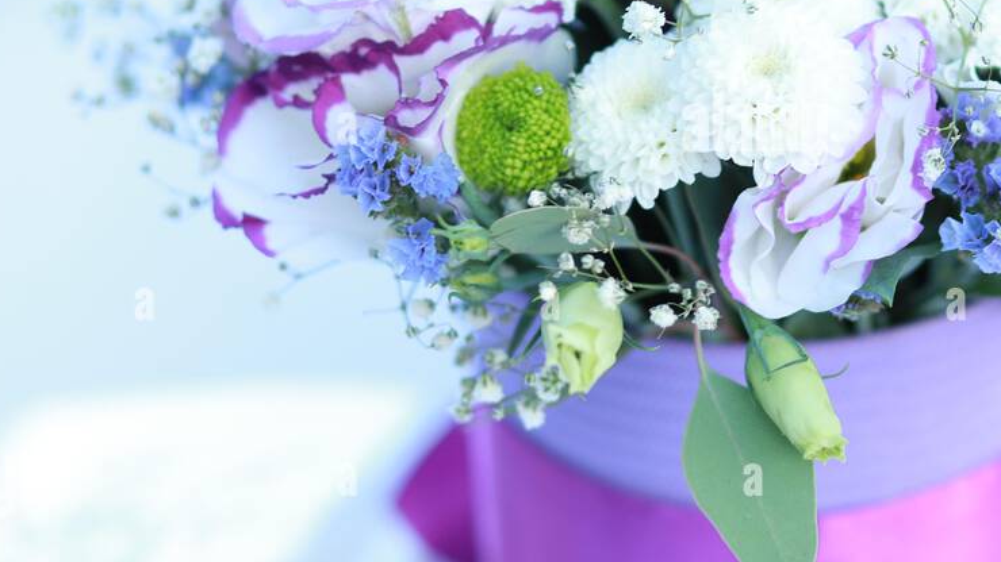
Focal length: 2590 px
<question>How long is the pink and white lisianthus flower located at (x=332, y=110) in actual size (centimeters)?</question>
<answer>I'd put the pink and white lisianthus flower located at (x=332, y=110) at 8 cm.</answer>
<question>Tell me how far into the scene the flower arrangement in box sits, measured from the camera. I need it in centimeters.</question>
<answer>Its depth is about 51 cm.</answer>
